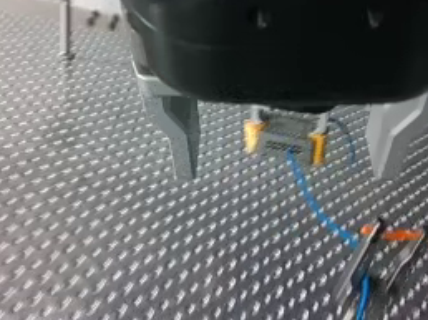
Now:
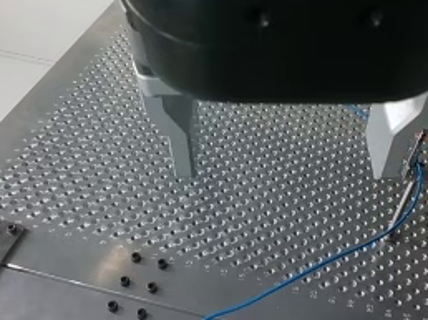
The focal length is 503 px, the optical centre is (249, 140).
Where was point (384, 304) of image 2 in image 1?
out of view
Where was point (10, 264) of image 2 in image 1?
out of view
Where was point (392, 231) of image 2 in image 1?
out of view
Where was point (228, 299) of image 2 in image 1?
out of view
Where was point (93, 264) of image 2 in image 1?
out of view
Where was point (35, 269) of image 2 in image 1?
out of view
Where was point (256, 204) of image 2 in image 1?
out of view
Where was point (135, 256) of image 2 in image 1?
out of view
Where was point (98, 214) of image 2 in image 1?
out of view
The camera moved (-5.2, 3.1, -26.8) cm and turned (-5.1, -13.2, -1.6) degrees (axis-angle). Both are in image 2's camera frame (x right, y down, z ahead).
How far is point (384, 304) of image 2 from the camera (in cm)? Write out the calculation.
Match in image 1: out of view, so can't triangulate
Depth by eye ≈ 54.3 cm
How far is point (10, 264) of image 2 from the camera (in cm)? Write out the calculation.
Match in image 1: out of view, so can't triangulate
Depth by eye ≈ 53.2 cm
